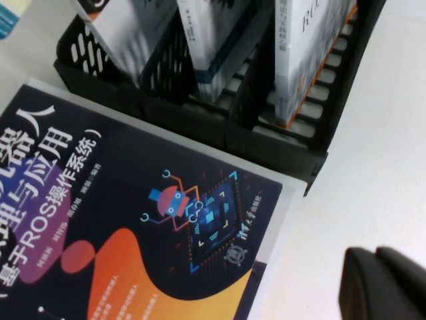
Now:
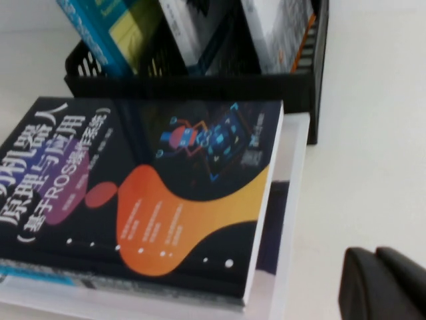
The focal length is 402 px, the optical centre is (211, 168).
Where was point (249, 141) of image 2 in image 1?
[239, 230]
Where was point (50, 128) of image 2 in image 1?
[33, 140]
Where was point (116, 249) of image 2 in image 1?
out of view
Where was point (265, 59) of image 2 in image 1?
[282, 93]
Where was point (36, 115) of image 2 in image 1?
[17, 113]
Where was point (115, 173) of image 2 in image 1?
[95, 231]
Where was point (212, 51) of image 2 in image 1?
[229, 46]
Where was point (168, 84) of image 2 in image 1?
[169, 111]
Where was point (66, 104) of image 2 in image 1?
[52, 108]
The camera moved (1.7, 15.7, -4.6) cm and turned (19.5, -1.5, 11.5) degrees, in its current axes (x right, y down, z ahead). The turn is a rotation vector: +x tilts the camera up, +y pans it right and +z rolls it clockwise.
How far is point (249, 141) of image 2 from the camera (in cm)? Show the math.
Same point in image 1: (239, 230)
Lens distortion: small
Corrected for the turn = (239, 230) rotated by (-19.5, 1.5, -11.5) degrees = (282, 374)
Parallax in y = 374 − 141 = 233 px
Pixels from centre = 374 − 168 = 206 px
Depth = (focal length × move down − pixels from centre × move ahead) ÷ parallax = (402 × 15.7 − 206 × (-4.6)) ÷ 233 = (6311.4 − (-947.6)) ÷ 233 = 7259 ÷ 233 = 31.2 cm
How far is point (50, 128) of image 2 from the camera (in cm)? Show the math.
Same point in image 1: (33, 140)
Lens distortion: small
Corrected for the turn = (33, 140) rotated by (-19.5, 1.5, -11.5) degrees = (49, 316)
Parallax in y = 316 − 128 = 188 px
Pixels from centre = 316 − 168 = 148 px
Depth = (focal length × move down − pixels from centre × move ahead) ÷ parallax = (402 × 15.7 − 148 × (-4.6)) ÷ 188 = (6311.4 − (-680.8)) ÷ 188 = 6992.2 ÷ 188 = 37.2 cm
